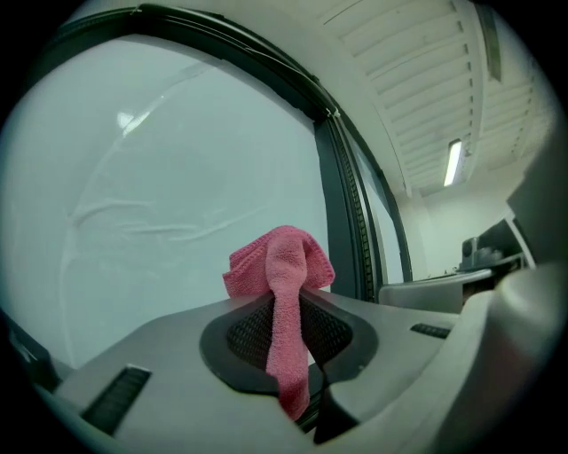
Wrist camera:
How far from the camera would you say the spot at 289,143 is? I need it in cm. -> Around 31.4 centimetres.
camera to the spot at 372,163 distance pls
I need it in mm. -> Close to 1911 millimetres.
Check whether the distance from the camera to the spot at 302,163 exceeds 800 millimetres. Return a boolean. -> false
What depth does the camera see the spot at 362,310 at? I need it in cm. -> I'd say 5.9 centimetres.
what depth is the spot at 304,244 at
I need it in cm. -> Its depth is about 11.7 centimetres.
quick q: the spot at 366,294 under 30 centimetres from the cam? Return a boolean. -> true
